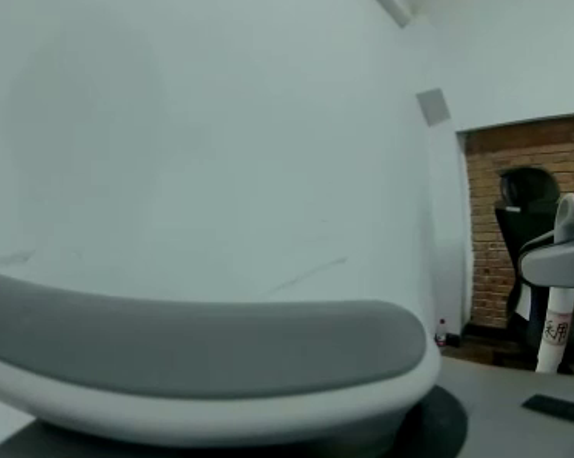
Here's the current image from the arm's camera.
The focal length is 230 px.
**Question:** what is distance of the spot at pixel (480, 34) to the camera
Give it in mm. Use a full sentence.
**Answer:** The spot at pixel (480, 34) has a depth from the camera of 851 millimetres.

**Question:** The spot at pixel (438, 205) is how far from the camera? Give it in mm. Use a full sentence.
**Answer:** Looking through the camera, the spot at pixel (438, 205) is about 1202 millimetres away.

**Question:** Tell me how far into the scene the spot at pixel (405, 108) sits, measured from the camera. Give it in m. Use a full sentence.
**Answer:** Relative to the camera, the spot at pixel (405, 108) sits at a depth of 0.956 metres.

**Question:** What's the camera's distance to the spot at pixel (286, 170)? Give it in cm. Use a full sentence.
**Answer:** From the viewpoint of this photo, the spot at pixel (286, 170) is 48.0 centimetres away.

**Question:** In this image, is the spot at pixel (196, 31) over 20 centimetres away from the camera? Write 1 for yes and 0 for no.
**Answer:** 1

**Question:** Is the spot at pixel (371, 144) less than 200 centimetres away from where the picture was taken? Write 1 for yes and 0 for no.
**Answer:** 1

